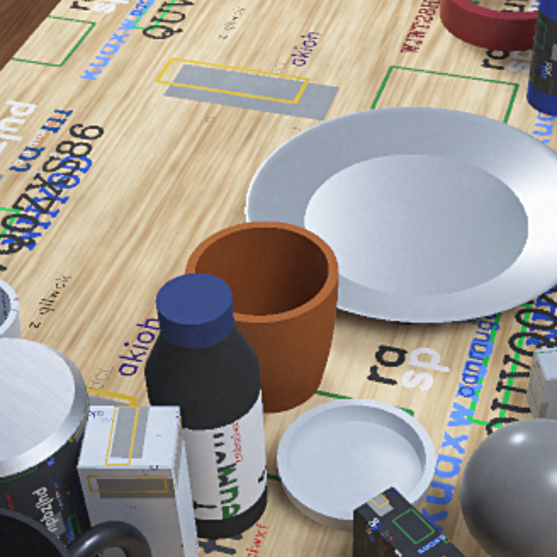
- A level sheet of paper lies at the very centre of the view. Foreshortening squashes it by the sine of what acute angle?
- roughly 41 degrees
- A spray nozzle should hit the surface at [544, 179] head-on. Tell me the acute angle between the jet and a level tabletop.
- roughly 70 degrees
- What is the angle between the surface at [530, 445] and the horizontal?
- roughly 11 degrees
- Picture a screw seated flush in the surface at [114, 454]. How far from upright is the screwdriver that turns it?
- roughly 0 degrees
